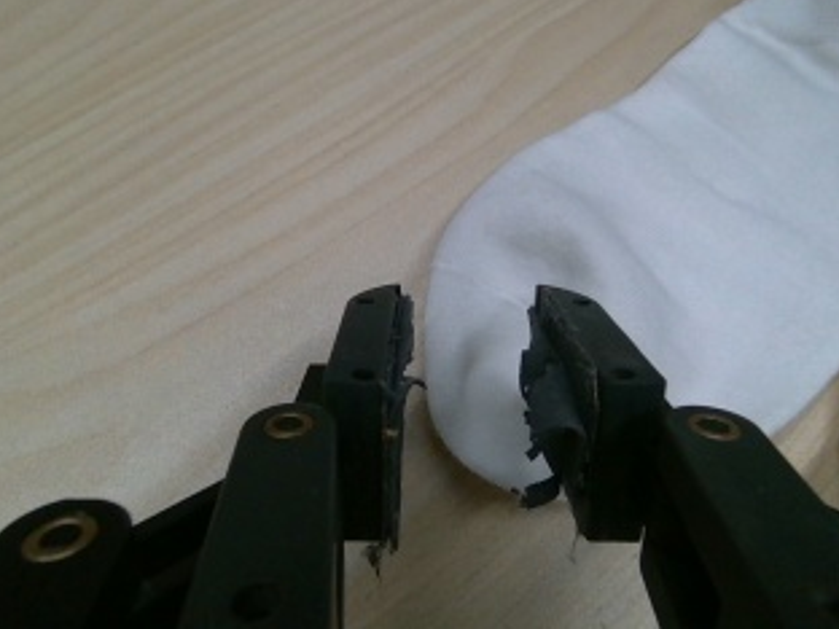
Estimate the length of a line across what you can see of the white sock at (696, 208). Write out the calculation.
Physical size ≈ 8.4 cm
Edges: (623, 102), (820, 388)
Size in pixels = √((820 − 623)² + (388 − 102)²) = 347 px
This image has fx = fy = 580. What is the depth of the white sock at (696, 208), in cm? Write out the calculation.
Distance from the camera = focal length × physical size / size in pixels = 580 × 8.4 / 347 = 14.0 cm
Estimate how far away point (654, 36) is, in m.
0.169
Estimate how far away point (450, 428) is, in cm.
9.9
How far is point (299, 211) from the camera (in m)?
0.136
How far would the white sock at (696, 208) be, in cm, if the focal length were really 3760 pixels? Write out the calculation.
Distance from the camera = focal length × physical size / size in pixels = 3760 × 8.4 / 347 = 91.0 cm
